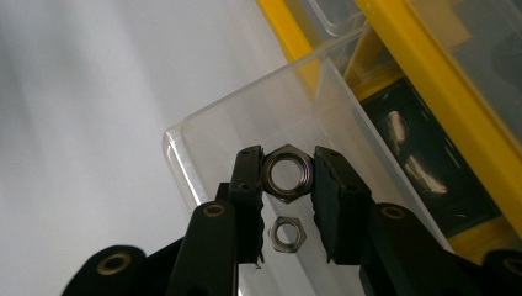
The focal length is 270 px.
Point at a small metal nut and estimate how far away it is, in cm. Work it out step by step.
Location: (285, 248)
Opposite edges: (269, 234), (305, 234)
Apparent span = 305 - 269 = 36 px
Physical span ≈ 2.2 cm
Depth = focal length · physical span / apparent span = 270 · 2.2 / 36 = 16.5 cm
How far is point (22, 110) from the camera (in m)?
0.242
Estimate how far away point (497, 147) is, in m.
0.082
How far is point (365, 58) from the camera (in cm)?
14.0
